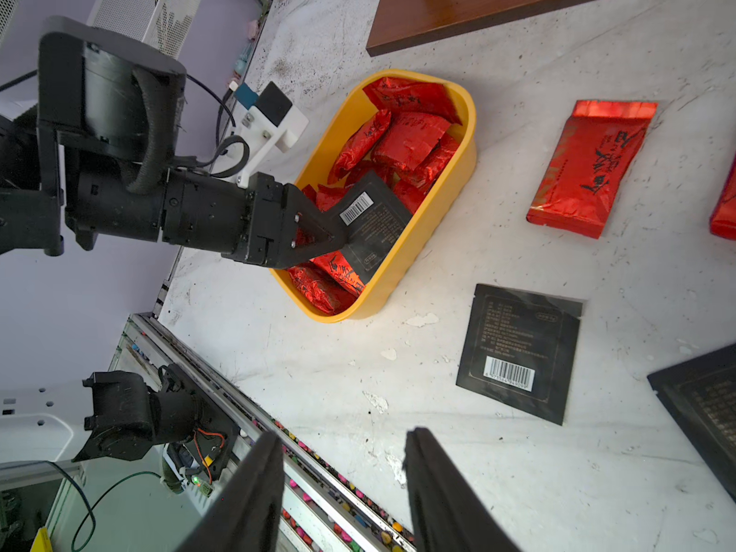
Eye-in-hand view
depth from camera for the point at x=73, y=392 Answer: 0.312 m
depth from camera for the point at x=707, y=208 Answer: 0.239 m
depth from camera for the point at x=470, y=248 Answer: 0.311 m
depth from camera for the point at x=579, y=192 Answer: 0.266 m
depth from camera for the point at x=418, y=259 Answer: 0.335 m
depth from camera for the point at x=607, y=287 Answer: 0.255 m
